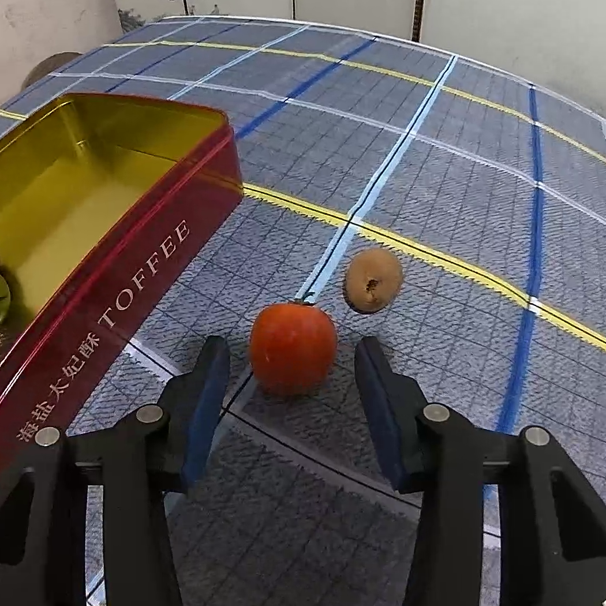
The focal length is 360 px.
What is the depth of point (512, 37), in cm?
51.4
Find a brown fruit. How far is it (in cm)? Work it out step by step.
Position in the image: (374, 272)
Edges: (373, 248), (373, 312)
Size in the image = 312 - 248 = 64 px
True size ≈ 2.6 cm
Distance from the camera = focal length × true size / size in the image = 360 × 2.6 / 64 = 14.6 cm
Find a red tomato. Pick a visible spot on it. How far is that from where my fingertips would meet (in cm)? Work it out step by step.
Where the fingertips would meet: at (292, 352), depth ≈ 12.9 cm
Red tomato: at (294, 340), depth ≈ 11.5 cm
Ahead = object depth - fingertip depth = 11.5 - 12.9 = -1.4 cm
Right of the fingertips ≈ 0.1 cm
Down from the fingertips ≈ -0.8 cm
Total distance = √(ahead² + right² + down²) = √((-1.4)² + 0.1² + (-0.8)²) = 1.6 cm
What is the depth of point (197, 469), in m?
0.069
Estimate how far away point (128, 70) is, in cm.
36.3
